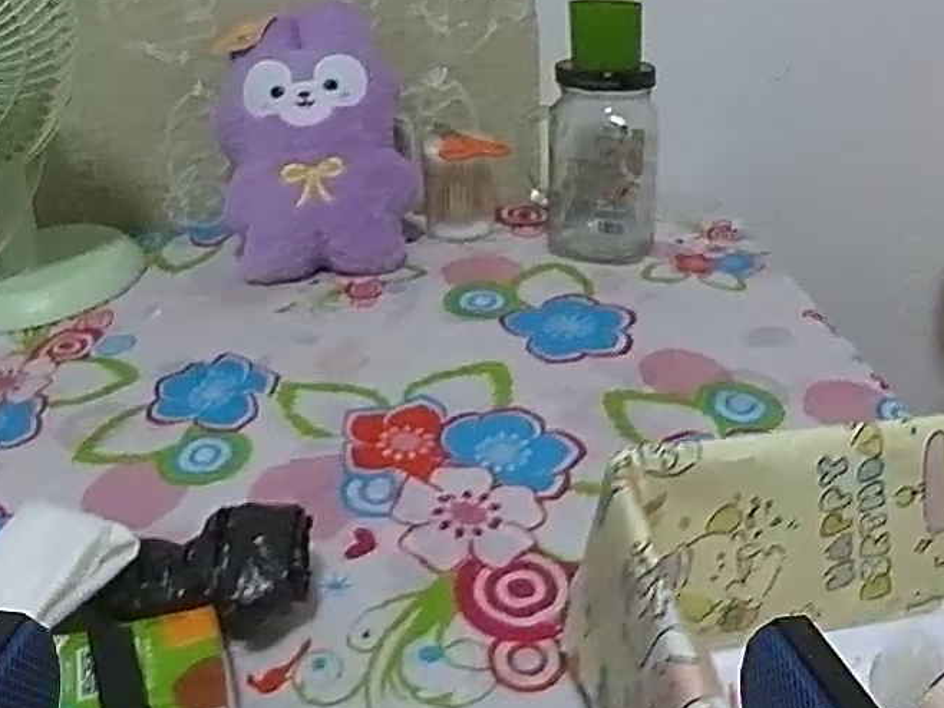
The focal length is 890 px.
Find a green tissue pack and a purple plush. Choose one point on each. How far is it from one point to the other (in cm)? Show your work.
Green tissue pack: at (148, 688), depth ≈ 28.0 cm
Purple plush: at (320, 142), depth ≈ 60.6 cm
Gap in the image plane ≈ 27.2 cm
Depth gap = 60.6 - 28.0 = 32.6 cm
Total distance = √(gap in the image plane² + depth gap²) = √(27.2² + 32.6²) = 42.5 cm
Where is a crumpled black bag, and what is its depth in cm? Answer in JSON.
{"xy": [234, 559], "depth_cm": 31.1}
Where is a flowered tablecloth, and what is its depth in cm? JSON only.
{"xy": [406, 315], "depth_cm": 57.0}
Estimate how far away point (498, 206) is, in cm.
73.1
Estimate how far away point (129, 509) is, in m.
0.406
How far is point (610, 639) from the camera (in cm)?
24.0
